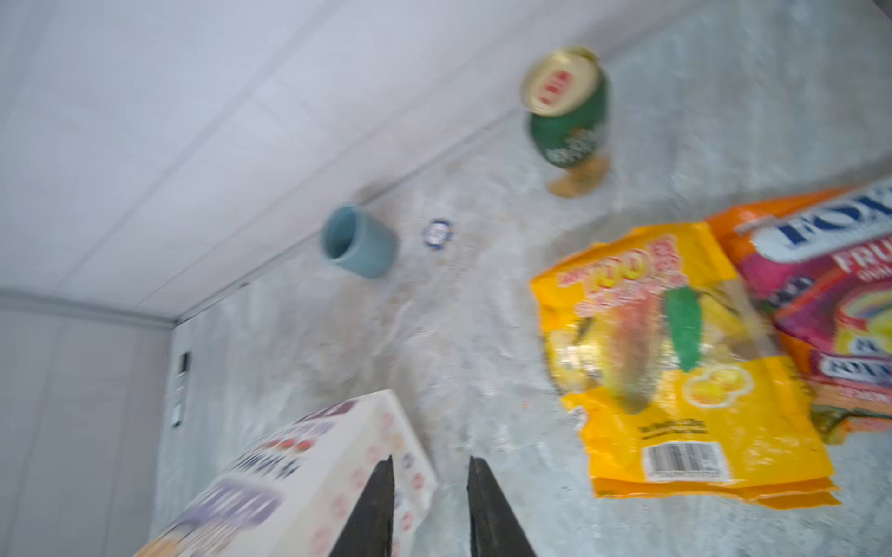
For the gripper to move toward the green-and-gold can near (565, 84), is the correct image-space direction up or down?
[A] up
[B] down
[A]

Seen in this image, does the gripper lie right or left of the yellow-orange snack packet near (667, 364)?
[A] right
[B] left
[B]

Would you say the gripper sits to the left of the green-and-gold can near (565, 84)?
[A] Yes
[B] No
[A]

Tell me whether the green-and-gold can near (565, 84) needs to go down or up in the image to reach the yellow-orange snack packet near (667, 364).
[A] up
[B] down
[B]

